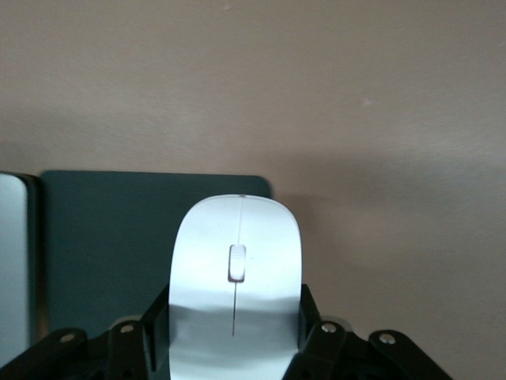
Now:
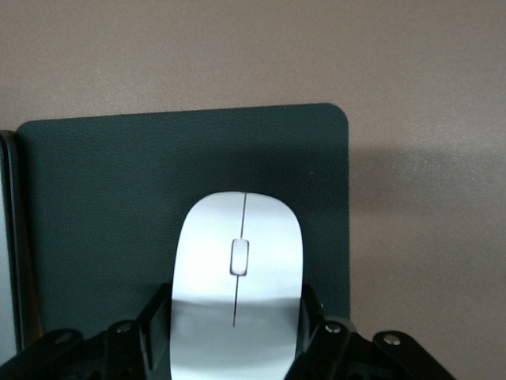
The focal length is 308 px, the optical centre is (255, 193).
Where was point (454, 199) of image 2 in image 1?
[354, 253]
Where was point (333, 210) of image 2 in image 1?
hidden
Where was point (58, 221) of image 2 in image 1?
[63, 243]
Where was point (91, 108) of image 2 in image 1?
[90, 165]
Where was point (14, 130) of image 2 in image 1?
[36, 175]
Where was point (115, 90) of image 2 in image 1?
[108, 154]
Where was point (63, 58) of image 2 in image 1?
[73, 129]
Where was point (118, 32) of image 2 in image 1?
[112, 113]
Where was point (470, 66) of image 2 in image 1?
[370, 156]
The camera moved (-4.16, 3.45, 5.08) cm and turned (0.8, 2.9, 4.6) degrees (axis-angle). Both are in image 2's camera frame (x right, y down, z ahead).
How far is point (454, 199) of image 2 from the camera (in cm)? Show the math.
In image 1: (354, 253)
Lens distortion: small
With the camera's turn undone = (354, 253) rotated by (-0.8, -2.9, -4.6) degrees = (342, 249)
Parallax in x = 342 - 454 = -112 px
Pixels from centre = 342 - 255 = 87 px
Depth = (focal length * move right - pixels from centre * move ahead) / parallax = (308 * (-4.16) - 87 * 5.08) / (-112) = (-1281.28 - 441.96) / (-112) = -1723.24 / (-112) = 15.4 cm
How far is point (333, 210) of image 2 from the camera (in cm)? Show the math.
In image 1: hidden, so can't triangulate
Estimated depth: about 15.2 cm
